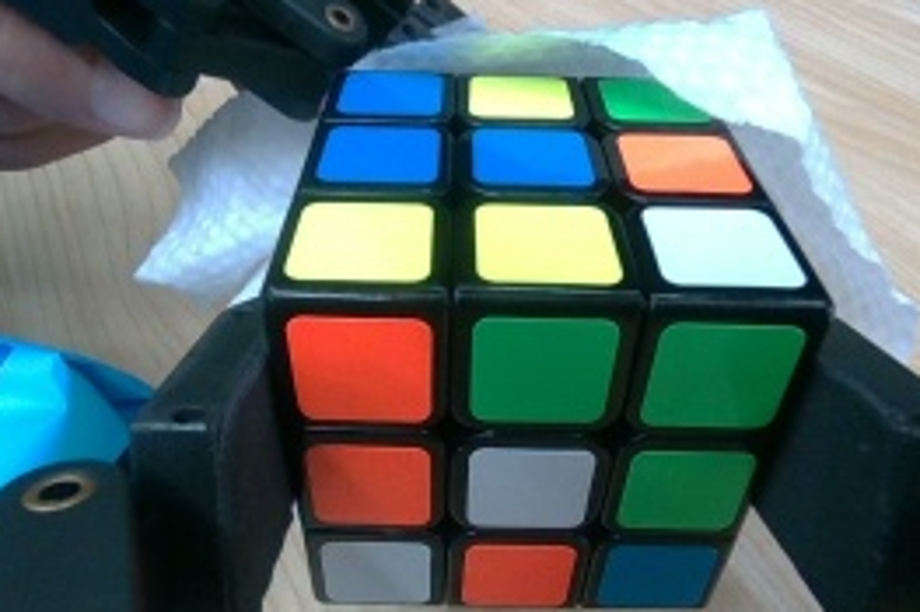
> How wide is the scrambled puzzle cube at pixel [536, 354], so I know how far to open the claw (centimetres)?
6 cm
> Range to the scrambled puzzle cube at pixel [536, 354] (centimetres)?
8 cm
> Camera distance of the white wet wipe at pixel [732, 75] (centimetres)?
10 cm
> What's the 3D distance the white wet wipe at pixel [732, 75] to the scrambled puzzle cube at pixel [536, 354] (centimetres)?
5 cm
